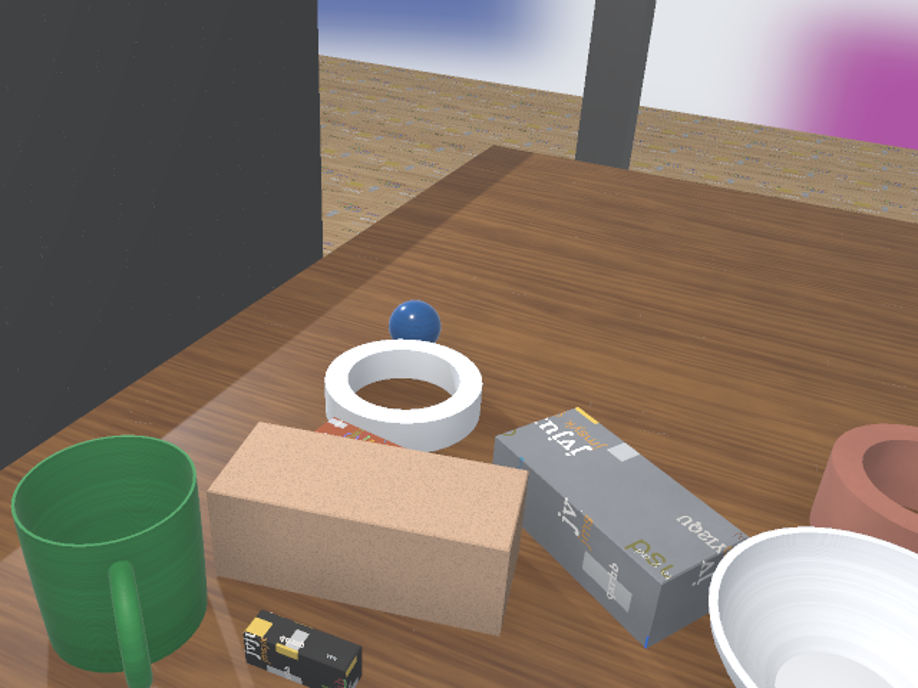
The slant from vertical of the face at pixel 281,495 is 90°.
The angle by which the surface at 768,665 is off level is 41°.
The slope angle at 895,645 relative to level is 43°.
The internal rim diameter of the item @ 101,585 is 7.4 cm.
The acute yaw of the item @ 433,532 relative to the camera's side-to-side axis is 12°.
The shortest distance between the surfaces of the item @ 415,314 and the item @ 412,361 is 0.8 cm.
